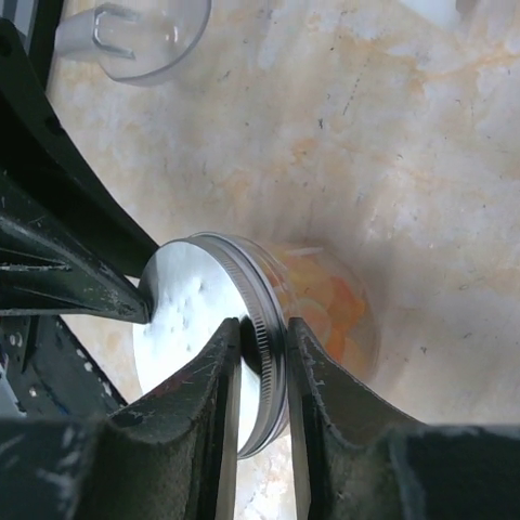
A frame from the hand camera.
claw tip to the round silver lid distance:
3.1 centimeters
